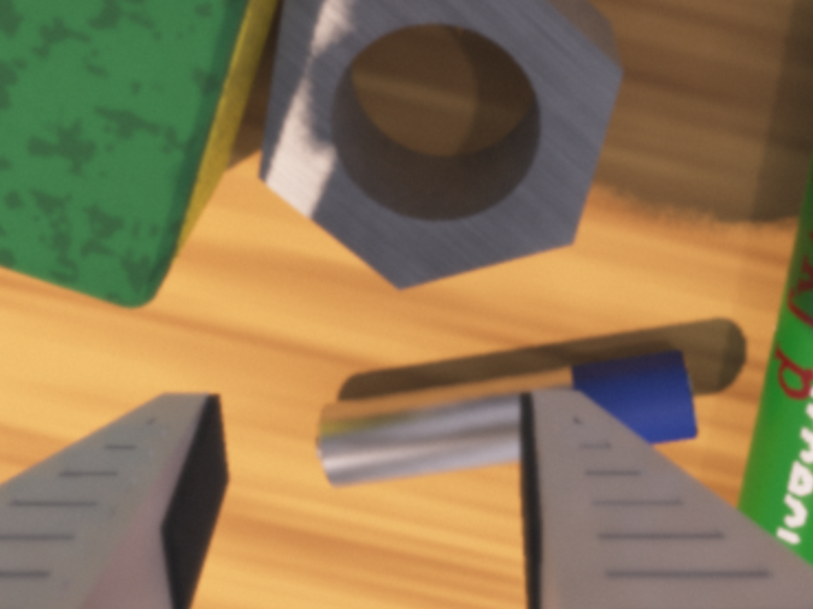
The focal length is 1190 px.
Input: I need to point straight at the nut. How much left/right, how much up/down (cm)?
Output: Right 0.2 cm, up 1.7 cm.
Input: Please estimate how far the battery lies ahead of the gripper tips along its pointing axis. [cm]
Output: 2.2 cm.
Input: Say whether the point at (697, 335) is less than 10 cm from the pincer tips. True or false?
Output: True.
Input: right shift needed to reach the battery? True or false?
Output: True.
Input: How far ahead, along the approach direction, is the nut from the gripper fingers (cm)?
Output: 2.2 cm.
